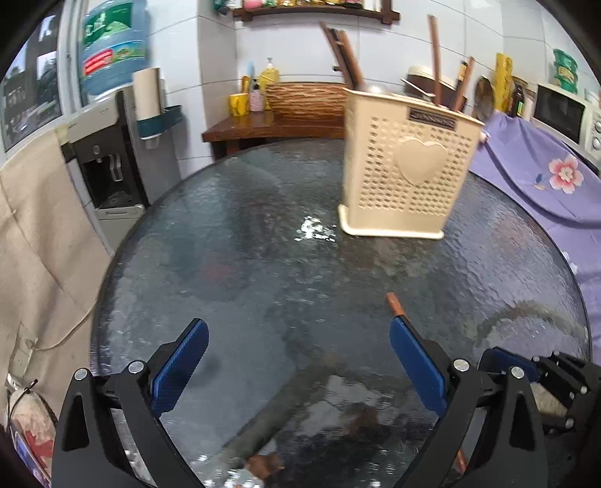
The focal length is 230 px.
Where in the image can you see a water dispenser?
(109, 164)

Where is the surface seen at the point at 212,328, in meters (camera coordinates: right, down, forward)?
(-0.074, 0.063, 0.176)

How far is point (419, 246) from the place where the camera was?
0.809ft

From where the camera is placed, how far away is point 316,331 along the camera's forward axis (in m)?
0.18

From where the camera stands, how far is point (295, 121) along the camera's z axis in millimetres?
705

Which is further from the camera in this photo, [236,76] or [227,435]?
[236,76]

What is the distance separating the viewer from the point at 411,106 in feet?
0.49

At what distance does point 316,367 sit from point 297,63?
1205mm

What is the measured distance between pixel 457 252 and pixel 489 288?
63mm

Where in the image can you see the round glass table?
(263, 262)

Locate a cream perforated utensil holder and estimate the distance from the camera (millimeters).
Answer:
[408,176], 201 millimeters

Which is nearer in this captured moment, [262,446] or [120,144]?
[262,446]

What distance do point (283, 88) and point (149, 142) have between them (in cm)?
47.1

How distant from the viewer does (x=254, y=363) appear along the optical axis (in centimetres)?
15.6

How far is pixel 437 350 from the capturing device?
0.07 metres

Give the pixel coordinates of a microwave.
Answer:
(567, 112)

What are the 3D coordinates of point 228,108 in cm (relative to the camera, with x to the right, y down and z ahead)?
(-32.1, -65.0, 85.6)

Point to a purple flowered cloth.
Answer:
(545, 176)

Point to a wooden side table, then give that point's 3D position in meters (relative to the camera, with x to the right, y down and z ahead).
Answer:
(271, 125), at (-0.097, -0.423, 0.682)

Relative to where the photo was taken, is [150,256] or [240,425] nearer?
[240,425]

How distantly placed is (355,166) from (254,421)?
22.7 centimetres

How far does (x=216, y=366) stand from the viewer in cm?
15.2

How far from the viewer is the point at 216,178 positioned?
38.4 cm
